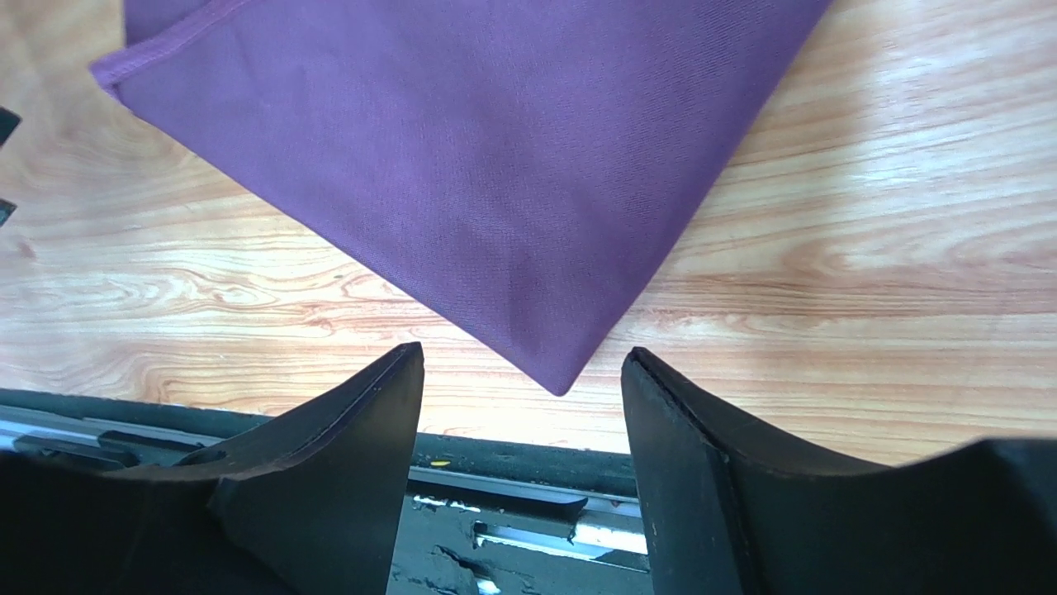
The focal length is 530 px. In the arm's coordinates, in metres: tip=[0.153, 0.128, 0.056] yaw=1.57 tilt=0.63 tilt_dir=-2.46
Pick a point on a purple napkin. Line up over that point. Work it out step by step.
Purple napkin: at (493, 139)
Where the gripper would land: (569, 304)
Error right in the image ≈ -0.029 m
Error up in the image ≈ 0.052 m
Image right, in the arm's axes = (cos(yaw), sin(yaw)) = (cos(1.57), sin(1.57)) = (0.001, 1.000)
Image up, in the arm's axes = (-sin(yaw), cos(yaw)) = (-1.000, 0.001)
Move = error right × image right + error up × image up = -0.029 × (0.001, 1.000) + 0.052 × (-1.000, 0.001) = (-0.052, -0.029) m
Goal = tip + move = (0.153, 0.128) + (-0.052, -0.029) = (0.101, 0.099) m
Length of the move = √((-0.052)² + (-0.029)²) = 0.060 m
Already lined up (within 0.02 m)? 0.060 ≥ 0.02, so no
